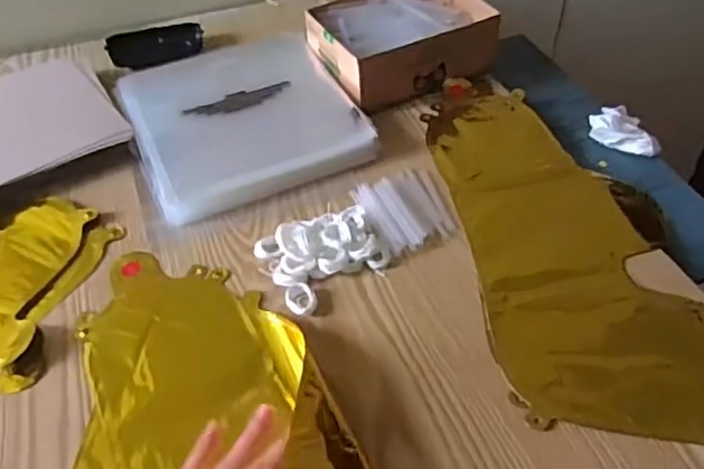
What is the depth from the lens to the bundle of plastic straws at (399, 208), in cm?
59.6
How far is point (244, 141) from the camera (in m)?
0.675
